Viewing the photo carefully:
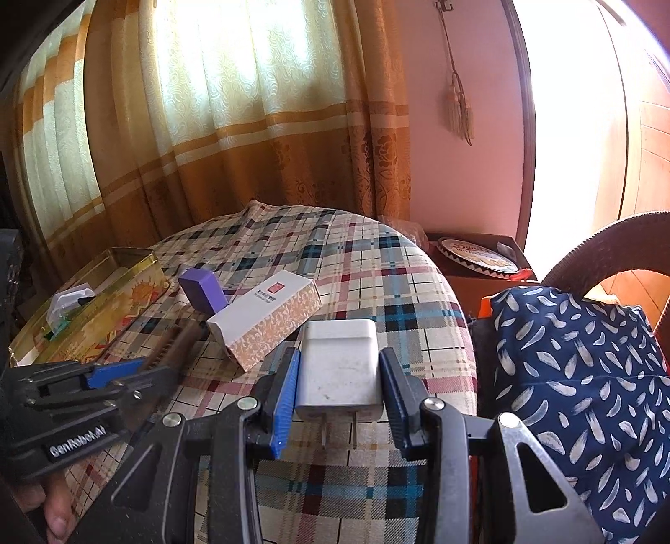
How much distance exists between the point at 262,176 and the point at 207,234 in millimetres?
321

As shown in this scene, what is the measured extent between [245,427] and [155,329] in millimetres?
213

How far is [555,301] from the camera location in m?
0.232

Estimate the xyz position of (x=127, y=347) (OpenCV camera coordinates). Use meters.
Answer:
(-0.216, 0.061, 0.193)

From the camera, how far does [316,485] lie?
8.8 centimetres

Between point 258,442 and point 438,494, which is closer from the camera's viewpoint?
point 438,494

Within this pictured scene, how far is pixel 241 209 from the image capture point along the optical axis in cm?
65.5

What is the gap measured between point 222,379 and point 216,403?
0.019 m

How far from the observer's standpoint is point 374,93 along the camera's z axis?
0.451 meters

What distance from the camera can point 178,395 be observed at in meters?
0.145

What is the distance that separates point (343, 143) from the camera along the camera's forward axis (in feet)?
1.821

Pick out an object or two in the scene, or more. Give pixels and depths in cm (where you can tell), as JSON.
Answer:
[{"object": "carton", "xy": [264, 318], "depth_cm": 16.2}, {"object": "comb", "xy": [168, 345], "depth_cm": 15.7}, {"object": "wicker chair", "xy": [603, 255]}, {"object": "round tin", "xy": [478, 255], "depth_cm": 63.1}, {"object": "white plug adapter", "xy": [339, 373], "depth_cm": 10.5}, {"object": "blue patterned cushion", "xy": [578, 377]}]

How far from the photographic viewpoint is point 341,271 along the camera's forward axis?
0.228 meters

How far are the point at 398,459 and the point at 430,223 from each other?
805mm

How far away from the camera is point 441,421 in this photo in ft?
0.215

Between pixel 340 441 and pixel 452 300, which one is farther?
pixel 452 300

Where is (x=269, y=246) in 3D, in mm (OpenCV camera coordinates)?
(-85, -52, 307)

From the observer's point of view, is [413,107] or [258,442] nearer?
[258,442]
